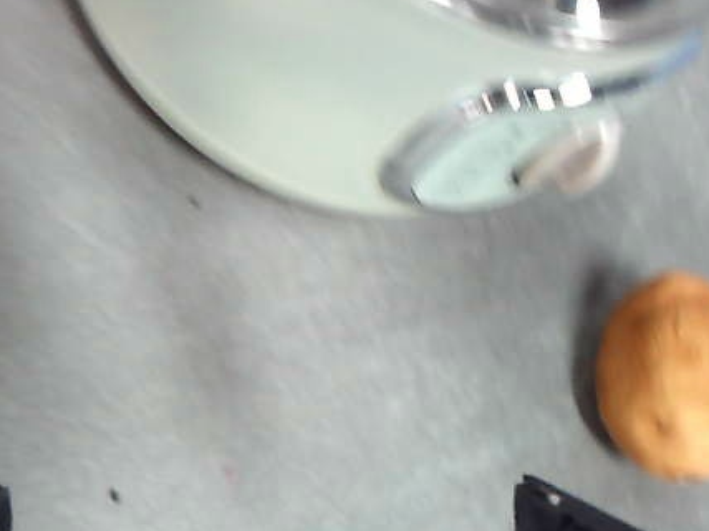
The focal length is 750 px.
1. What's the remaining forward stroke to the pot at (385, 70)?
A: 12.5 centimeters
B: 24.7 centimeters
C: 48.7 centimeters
A
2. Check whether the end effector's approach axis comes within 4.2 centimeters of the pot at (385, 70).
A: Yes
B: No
B
